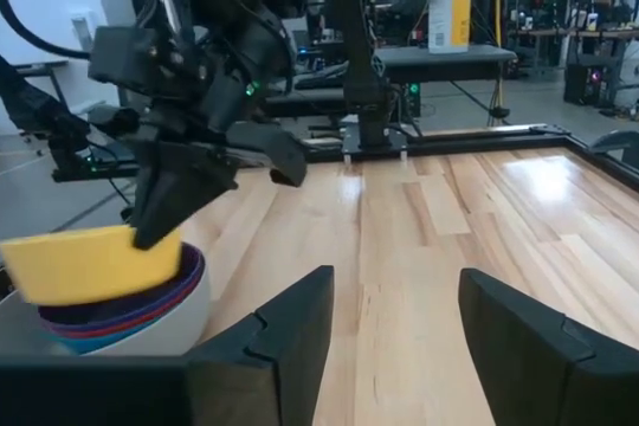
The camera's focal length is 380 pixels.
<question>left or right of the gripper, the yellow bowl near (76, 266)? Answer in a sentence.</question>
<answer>Relative to the end effector, the yellow bowl near (76, 266) falls on the left.</answer>
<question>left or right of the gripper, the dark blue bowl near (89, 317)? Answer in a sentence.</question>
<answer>Relative to the end effector, the dark blue bowl near (89, 317) falls on the left.</answer>
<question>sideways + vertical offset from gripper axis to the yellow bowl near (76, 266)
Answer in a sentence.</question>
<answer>Aligning the claw with the yellow bowl near (76, 266) in the gripper's own frame takes 212 mm to the left and 69 mm down.</answer>
